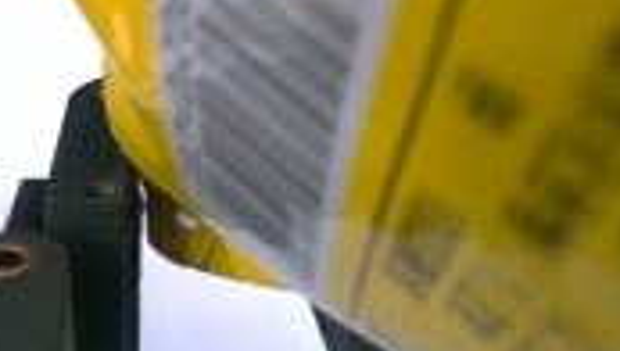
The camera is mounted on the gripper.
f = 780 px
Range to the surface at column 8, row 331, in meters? around 0.067 m
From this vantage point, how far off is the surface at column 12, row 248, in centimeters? around 7.8 cm
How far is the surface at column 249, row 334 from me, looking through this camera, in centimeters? around 22.8 cm
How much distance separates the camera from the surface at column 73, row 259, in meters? around 0.087 m
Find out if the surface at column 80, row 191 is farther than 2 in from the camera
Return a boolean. true
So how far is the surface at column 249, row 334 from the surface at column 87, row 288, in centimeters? around 14.5 cm
